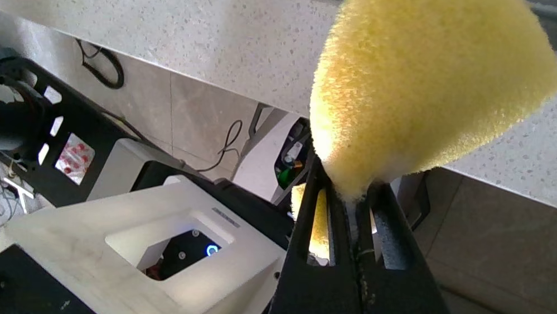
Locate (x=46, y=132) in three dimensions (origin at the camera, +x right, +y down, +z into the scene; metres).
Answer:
(-0.330, -0.035, 0.540)

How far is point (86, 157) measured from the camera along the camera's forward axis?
518 mm

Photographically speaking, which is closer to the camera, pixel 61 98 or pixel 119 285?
pixel 119 285

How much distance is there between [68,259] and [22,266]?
0.082 feet

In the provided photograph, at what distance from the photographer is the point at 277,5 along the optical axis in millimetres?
306

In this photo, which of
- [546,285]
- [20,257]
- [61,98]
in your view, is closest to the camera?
[20,257]

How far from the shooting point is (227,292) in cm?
31.1

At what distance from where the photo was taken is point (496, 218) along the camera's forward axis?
3.583 feet

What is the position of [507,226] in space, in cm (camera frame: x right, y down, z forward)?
(73.4, 22.0, 108.3)

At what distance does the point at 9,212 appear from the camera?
257.8 centimetres

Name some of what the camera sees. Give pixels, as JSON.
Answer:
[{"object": "yellow sponge", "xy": [425, 76]}]

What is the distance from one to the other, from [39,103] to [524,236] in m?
1.279

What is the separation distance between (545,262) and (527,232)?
0.388 feet

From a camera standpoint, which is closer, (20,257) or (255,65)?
(20,257)

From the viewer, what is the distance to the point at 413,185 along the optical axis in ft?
3.376

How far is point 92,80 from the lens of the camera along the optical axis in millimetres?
1821

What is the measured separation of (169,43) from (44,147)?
29.8 cm

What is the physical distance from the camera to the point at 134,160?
483 millimetres
